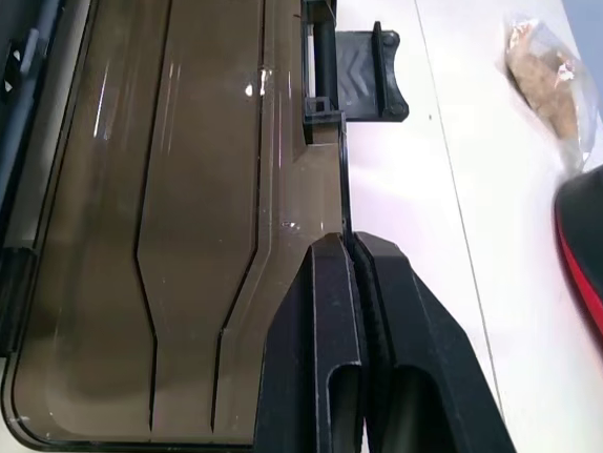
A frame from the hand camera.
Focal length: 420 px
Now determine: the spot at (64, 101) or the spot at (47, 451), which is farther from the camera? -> the spot at (64, 101)
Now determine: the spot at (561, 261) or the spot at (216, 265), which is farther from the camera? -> the spot at (561, 261)
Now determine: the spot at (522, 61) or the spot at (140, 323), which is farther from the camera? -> the spot at (522, 61)
